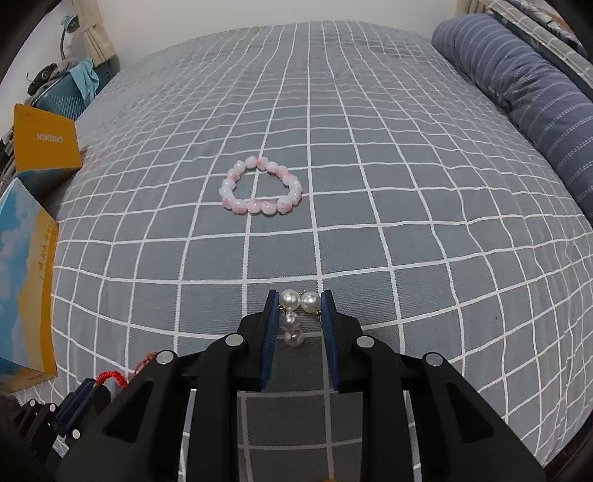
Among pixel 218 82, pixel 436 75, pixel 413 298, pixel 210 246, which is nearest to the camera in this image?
pixel 413 298

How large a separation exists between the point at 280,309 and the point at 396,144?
0.704 ft

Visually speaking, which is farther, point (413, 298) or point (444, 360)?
point (413, 298)

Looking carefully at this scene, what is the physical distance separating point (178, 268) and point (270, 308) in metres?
0.094

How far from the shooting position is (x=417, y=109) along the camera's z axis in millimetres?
293

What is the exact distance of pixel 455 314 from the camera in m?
0.129

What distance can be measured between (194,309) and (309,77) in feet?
1.454

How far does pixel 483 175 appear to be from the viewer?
0.199m

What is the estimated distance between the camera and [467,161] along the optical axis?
0.700 ft

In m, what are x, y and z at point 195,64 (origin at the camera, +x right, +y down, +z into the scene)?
(-0.344, -0.568, 0.507)

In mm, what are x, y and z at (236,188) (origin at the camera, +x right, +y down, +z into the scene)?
(-59, -47, 194)

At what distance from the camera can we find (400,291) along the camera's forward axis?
141 millimetres

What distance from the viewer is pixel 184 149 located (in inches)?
9.47

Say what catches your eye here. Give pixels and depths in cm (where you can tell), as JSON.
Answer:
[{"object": "pearl earrings", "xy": [298, 302], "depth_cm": 12.8}, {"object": "pink bead bracelet", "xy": [259, 193]}, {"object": "bed cover", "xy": [370, 207], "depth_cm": 17.6}]

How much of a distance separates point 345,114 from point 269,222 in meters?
0.203

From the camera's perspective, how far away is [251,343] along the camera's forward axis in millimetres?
78

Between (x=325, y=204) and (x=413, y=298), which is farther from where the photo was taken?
(x=325, y=204)

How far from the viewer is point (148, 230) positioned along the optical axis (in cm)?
17.5
